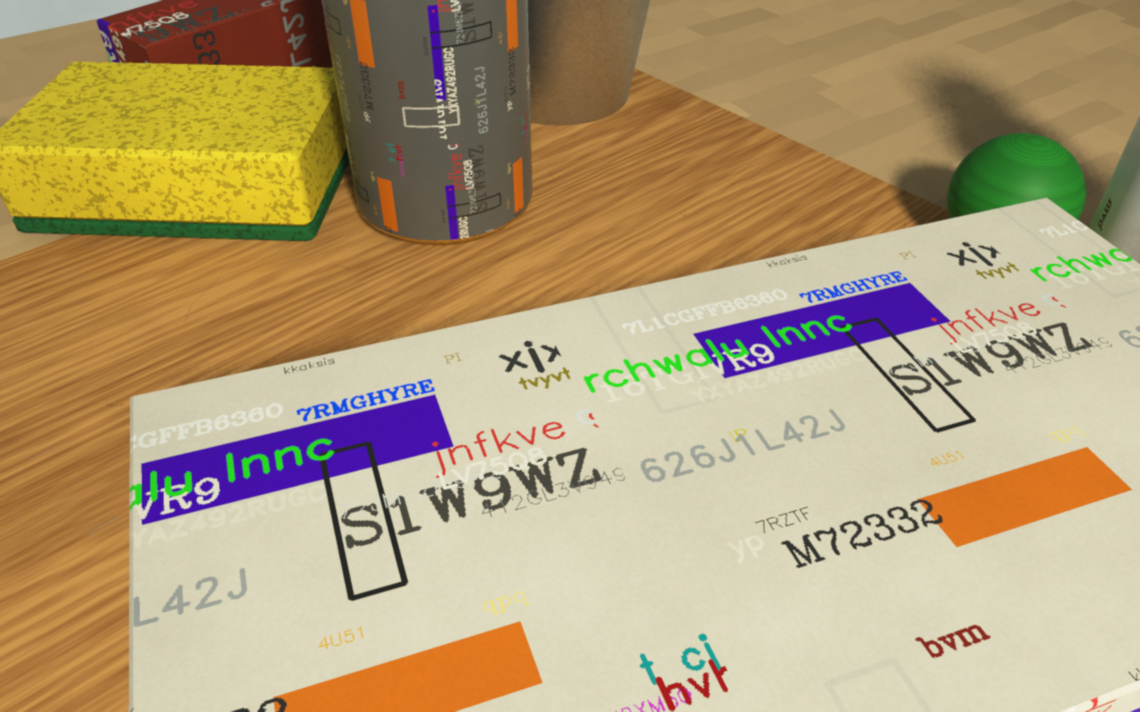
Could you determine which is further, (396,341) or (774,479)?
(396,341)

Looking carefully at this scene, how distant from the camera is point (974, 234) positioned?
0.721 ft

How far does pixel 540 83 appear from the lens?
380 mm

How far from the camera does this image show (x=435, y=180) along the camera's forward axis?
305mm

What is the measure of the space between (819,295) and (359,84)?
0.548 ft

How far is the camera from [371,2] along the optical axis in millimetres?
268

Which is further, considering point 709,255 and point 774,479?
point 709,255

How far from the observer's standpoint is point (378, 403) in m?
0.175

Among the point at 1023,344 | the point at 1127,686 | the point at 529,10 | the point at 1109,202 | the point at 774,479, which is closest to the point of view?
the point at 1127,686

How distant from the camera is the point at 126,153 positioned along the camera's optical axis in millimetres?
308

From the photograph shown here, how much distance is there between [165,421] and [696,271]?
0.632 ft

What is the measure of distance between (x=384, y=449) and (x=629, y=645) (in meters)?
0.058

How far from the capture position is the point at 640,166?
1.213ft

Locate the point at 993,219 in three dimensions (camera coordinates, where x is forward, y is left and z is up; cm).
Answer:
(22.5, -10.4, 3.4)

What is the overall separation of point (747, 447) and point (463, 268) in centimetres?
17.2

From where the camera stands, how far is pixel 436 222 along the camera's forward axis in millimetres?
316

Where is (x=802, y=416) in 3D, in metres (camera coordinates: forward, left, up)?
(0.173, -0.044, -0.011)
